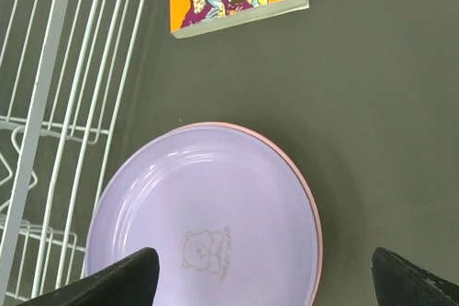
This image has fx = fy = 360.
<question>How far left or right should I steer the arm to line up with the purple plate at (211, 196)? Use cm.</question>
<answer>4.8 centimetres to the left.</answer>
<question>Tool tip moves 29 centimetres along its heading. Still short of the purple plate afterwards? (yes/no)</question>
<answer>No.</answer>
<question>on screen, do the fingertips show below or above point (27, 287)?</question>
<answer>Above.</answer>
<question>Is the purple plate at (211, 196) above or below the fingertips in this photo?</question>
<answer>Above.</answer>
